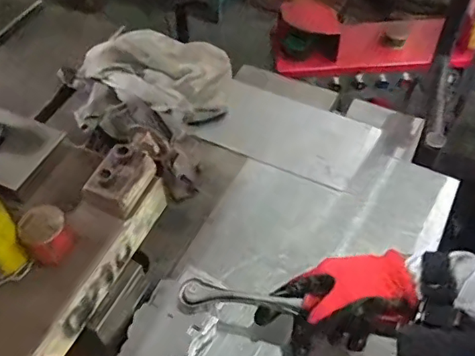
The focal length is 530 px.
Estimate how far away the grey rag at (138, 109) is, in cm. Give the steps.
Endpoints: (170, 37), (172, 200)
Physical size ≈ 23.2 cm
Apparent size = √((172 − 170)² + (200 − 37)²) = 163 px
Depth = focal length × physical size / apparent size = 530 × 23.2 / 163 = 75.4 cm
